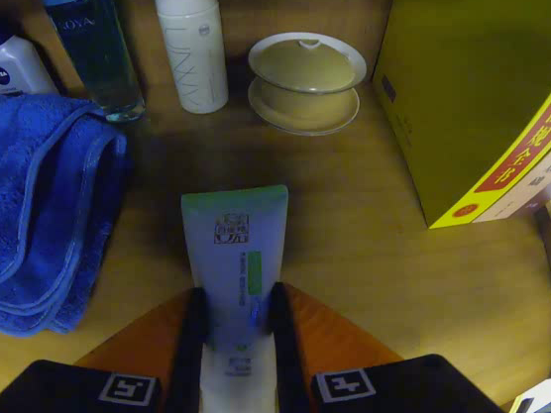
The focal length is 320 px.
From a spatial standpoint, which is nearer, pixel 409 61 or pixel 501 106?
pixel 501 106

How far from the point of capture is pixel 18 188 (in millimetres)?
151

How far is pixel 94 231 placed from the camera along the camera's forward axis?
201 mm

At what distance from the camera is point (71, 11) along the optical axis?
16.5 centimetres

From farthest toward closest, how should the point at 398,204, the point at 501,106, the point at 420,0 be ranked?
the point at 398,204
the point at 420,0
the point at 501,106

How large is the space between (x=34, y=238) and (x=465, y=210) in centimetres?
29.3

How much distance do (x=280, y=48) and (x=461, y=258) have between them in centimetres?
25.3

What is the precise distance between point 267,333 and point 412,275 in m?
0.144

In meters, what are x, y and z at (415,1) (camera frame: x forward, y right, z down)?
(0.178, 0.112, -0.167)

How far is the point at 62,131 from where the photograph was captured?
17.0cm

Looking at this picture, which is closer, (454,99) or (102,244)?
(454,99)

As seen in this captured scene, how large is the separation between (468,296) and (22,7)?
512mm

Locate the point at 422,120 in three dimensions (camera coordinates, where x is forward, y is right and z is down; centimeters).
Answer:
(22.0, 11.3, -7.0)

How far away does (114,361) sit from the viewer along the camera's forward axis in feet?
0.258

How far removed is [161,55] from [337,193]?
23.3 cm

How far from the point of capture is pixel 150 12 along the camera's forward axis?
229 millimetres

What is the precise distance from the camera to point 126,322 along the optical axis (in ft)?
0.663

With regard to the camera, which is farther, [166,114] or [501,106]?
[166,114]

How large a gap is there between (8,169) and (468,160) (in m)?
0.286

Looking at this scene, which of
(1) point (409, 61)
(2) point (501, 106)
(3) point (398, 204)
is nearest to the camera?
(2) point (501, 106)

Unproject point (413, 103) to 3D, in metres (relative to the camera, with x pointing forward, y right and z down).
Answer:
(0.229, 0.112, -0.089)

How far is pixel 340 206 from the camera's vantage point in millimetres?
258

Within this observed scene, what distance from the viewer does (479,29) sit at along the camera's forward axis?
12.6 centimetres
